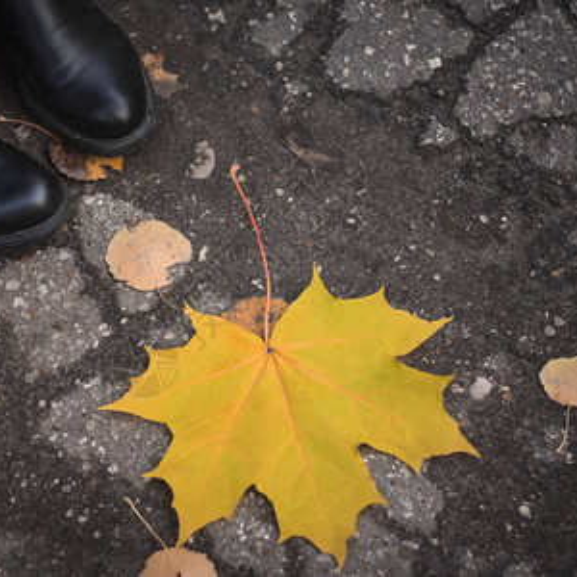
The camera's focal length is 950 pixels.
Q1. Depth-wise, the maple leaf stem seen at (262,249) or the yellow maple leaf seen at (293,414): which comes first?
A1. yellow maple leaf

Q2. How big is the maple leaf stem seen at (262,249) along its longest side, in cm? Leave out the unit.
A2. 11

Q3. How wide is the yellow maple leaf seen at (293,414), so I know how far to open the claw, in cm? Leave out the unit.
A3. 18

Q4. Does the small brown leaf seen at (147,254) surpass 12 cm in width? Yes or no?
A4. no

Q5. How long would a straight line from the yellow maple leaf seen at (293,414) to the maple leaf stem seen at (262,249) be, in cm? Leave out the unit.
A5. 12

